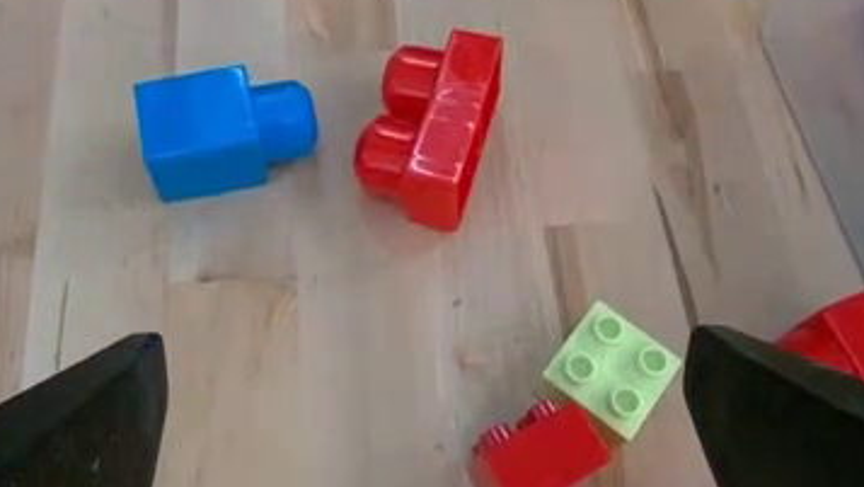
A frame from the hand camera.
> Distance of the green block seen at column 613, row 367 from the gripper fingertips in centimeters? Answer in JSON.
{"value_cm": 14.4}
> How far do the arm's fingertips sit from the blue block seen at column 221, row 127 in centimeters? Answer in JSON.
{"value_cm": 16.9}
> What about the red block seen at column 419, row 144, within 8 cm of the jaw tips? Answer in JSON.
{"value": false}
